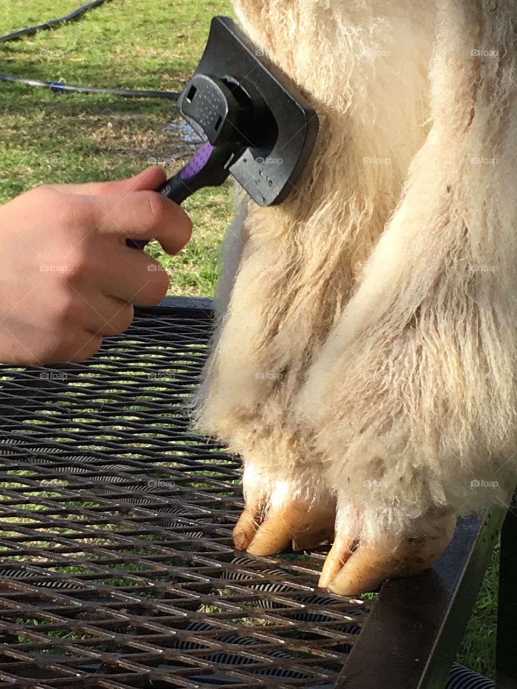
### Any idea how far the grooming tool at pixel (243, 122) is from the surface at (383, 331)?
I get 0.139 m.

### Any idea how far the surface at (421, 9) is from the surface at (242, 124)?
I get 0.114 m.

### Say the depth of the grooming tool at pixel (243, 122).
The camera is 0.767 m from the grooming tool at pixel (243, 122).

### Compute the depth of the surface at (383, 331) in camera coordinates.
The depth is 0.744 m.

### Give me the depth of the surface at (421, 9).
Roughly 0.748 m from the viewpoint.

### How far from the camera would you say the surface at (461, 274) is?
0.719 m.

### What's the camera's distance to the surface at (242, 124)?
Around 0.767 m.

